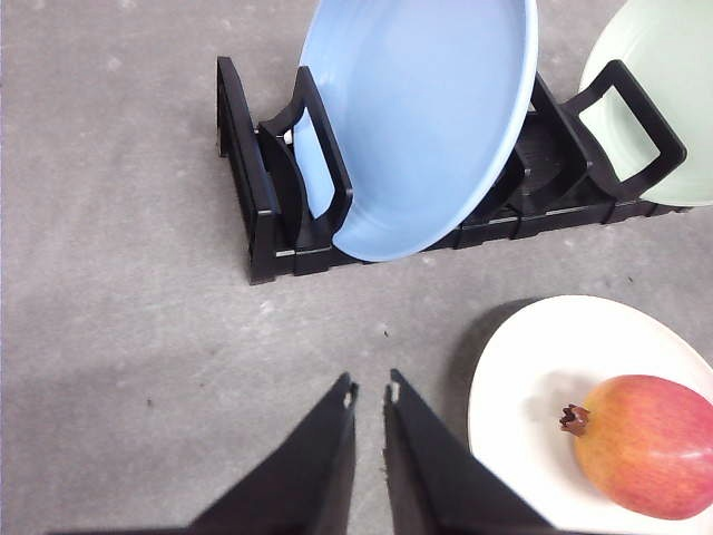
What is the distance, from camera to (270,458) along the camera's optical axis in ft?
0.282

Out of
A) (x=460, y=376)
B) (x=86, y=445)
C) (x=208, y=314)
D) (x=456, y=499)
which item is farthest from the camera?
(x=460, y=376)

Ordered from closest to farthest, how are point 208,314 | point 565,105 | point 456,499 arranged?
point 456,499 < point 208,314 < point 565,105

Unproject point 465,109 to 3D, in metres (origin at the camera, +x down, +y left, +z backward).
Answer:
(-0.086, -0.051, -0.277)

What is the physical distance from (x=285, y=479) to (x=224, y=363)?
23.8 centimetres

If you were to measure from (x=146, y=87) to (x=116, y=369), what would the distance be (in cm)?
22.5

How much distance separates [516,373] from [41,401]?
279 millimetres

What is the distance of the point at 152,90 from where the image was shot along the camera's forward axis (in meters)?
0.392

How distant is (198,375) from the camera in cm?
29.7

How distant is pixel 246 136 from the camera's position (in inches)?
11.49

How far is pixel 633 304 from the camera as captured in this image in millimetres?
404

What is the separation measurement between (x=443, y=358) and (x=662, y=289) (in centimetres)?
21.0

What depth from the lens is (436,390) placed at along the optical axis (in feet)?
1.080

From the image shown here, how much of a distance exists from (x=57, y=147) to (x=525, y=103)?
307mm

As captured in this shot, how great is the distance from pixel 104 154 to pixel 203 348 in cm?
16.0

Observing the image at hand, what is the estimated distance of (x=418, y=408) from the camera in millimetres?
105

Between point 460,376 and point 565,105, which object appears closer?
point 460,376

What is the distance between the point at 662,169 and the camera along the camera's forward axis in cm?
40.1

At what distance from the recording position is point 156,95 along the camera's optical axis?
39.1 cm

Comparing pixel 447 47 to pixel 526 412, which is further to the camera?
pixel 526 412

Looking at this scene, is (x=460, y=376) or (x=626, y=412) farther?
(x=460, y=376)

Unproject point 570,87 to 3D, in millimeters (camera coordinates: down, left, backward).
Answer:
(-184, -205, -523)

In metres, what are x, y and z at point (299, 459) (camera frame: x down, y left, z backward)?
(0.032, 0.012, -0.085)
